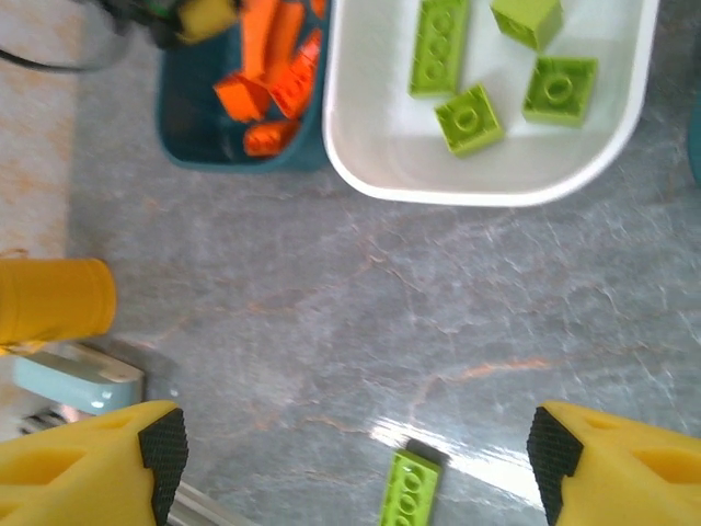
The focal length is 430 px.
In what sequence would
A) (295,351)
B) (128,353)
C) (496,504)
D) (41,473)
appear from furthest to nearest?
(128,353) > (295,351) > (496,504) > (41,473)

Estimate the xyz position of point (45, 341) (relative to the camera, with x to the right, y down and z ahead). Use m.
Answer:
(-0.317, 0.084, 0.434)

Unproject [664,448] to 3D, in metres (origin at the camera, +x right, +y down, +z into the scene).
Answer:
(0.051, 0.031, 0.069)

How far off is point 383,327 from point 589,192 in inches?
6.22

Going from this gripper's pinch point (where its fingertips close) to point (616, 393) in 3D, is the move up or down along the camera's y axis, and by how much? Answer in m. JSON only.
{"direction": "down", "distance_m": 0.040}

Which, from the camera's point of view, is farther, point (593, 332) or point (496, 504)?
point (496, 504)

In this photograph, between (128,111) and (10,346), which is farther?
(128,111)

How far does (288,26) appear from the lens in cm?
33.9

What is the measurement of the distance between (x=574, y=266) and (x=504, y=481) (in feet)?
0.459

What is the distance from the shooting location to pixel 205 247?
407mm

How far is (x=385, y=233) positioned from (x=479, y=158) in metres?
0.083

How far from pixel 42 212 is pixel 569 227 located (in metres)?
0.645

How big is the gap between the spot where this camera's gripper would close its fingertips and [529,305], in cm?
19.7

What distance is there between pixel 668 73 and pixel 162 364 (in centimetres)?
47.0

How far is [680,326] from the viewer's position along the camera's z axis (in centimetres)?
22.2

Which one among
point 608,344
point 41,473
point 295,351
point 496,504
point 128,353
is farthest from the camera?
point 128,353

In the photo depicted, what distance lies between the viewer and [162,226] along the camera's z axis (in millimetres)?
441

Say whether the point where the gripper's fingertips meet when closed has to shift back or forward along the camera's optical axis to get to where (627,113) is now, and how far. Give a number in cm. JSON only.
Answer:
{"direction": "forward", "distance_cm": 9.1}

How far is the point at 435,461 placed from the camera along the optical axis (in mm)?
288

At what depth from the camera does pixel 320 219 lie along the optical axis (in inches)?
13.36

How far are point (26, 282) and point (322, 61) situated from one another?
0.366 meters

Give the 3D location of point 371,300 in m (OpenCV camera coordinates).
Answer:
(0.012, 0.030, 0.315)

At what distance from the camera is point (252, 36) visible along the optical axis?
33.1 centimetres

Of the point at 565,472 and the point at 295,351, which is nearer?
the point at 565,472

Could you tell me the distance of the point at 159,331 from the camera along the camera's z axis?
440 millimetres

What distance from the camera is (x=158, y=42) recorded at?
0.260 m

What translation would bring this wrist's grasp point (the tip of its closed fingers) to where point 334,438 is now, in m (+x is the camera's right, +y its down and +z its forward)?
(-0.016, 0.103, 0.236)
